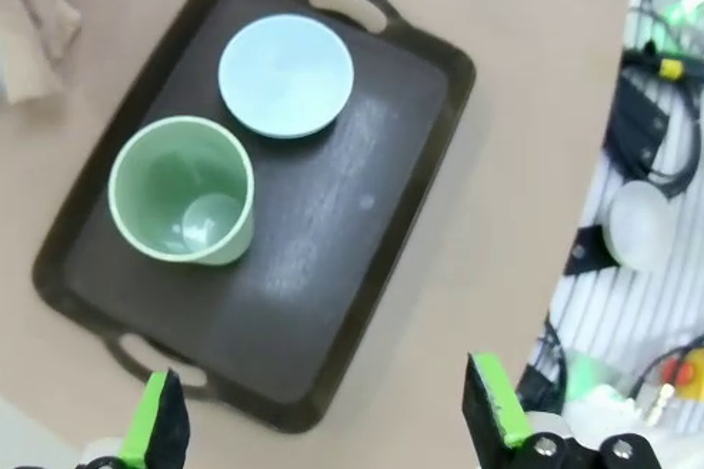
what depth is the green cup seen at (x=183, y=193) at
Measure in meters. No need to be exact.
around 0.42 m
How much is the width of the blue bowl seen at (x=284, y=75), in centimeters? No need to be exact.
around 11 cm
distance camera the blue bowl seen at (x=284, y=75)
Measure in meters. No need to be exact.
around 0.43 m
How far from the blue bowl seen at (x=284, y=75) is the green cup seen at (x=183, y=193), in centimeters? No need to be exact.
around 13 cm
